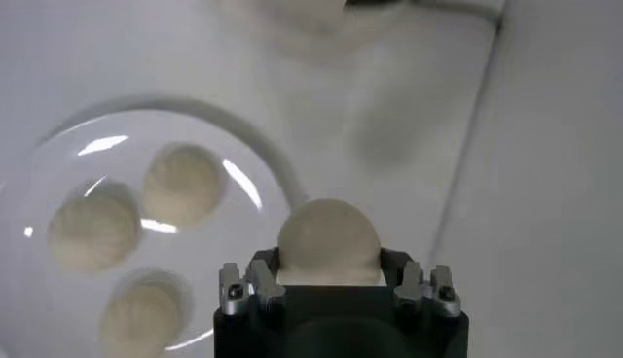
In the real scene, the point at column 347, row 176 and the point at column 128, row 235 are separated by 28.9 cm, point to point.
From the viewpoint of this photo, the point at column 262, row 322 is 13.8 cm away.
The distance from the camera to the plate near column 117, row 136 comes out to 36.9 cm.
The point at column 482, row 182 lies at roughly 49.9 cm from the camera.
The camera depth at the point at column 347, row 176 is 45.4 cm.
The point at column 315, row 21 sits 43.7 cm from the camera.
